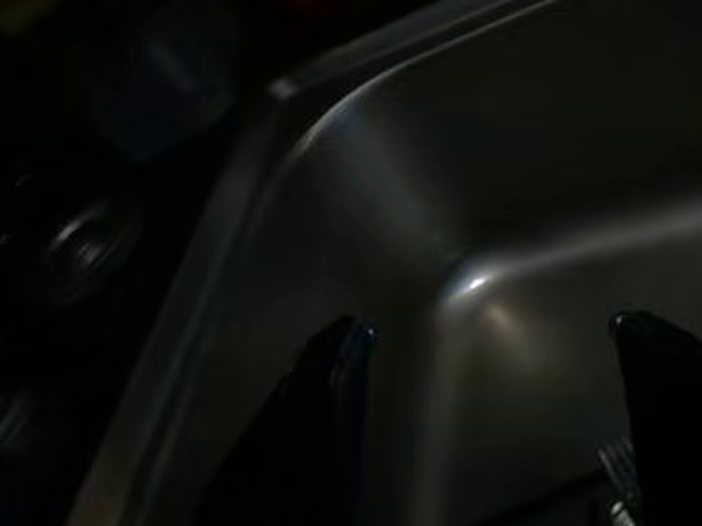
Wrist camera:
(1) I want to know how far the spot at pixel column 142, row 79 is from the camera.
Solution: ~18.2in
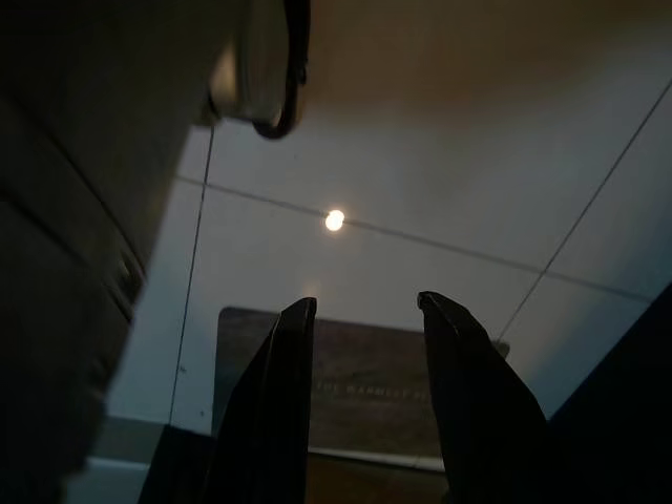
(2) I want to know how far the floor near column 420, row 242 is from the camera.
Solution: ~26.0in
